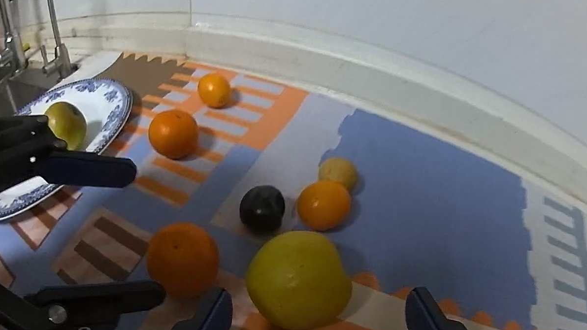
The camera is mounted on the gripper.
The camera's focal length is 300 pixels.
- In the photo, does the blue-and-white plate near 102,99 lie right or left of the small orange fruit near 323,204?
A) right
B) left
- B
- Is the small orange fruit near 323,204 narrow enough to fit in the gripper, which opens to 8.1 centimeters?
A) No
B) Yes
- B
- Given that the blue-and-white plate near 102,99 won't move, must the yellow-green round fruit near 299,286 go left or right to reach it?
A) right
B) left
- B
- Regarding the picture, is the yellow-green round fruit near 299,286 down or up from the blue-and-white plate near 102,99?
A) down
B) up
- A
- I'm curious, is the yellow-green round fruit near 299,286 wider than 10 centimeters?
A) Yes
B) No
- B
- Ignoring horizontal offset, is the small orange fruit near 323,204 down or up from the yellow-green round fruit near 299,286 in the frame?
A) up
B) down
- A
